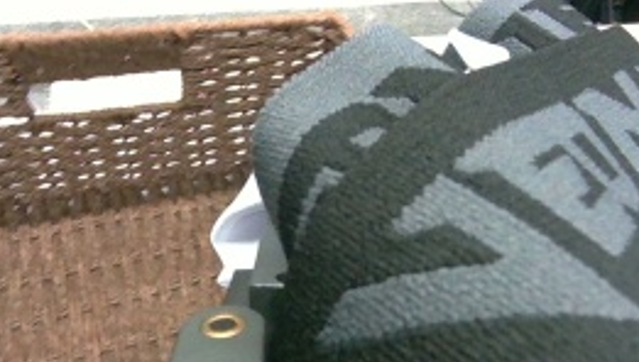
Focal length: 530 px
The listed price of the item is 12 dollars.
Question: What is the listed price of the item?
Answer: The listed price of the item is 12 dollars.

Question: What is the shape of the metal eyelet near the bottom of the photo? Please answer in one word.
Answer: Round.

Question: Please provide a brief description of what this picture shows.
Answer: The picture shows a close view of grey and black woven fabric bearing large letter-like designs, with a dark tab holding a metal eyelet and a brown woven basket beside it.

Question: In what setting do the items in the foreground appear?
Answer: They appear in or beside a brown woven basket.

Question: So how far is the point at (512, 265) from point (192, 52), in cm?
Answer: It comes to 26.7 cm.

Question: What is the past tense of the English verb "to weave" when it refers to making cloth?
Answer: The past tense of "to weave" in that sense is "wove".

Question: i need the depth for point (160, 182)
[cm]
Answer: Maybe 35.7 cm.

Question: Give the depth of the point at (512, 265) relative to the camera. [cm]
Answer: It's roughly 6.1 cm from the lens.

